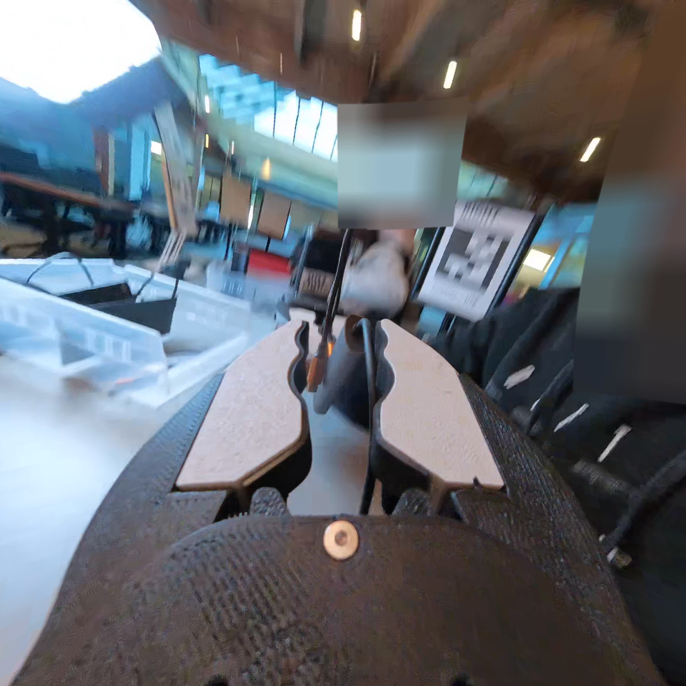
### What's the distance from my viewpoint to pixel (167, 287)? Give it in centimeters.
I'd say 52.2 cm.

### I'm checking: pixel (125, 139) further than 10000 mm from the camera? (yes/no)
no

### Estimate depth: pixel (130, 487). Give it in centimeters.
Roughly 6.1 cm from the viewpoint.

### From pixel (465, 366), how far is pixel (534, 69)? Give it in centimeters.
442.9 cm or so.

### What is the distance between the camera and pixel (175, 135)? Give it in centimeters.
I'd estimate 110.5 cm.

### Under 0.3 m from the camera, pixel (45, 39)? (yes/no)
no

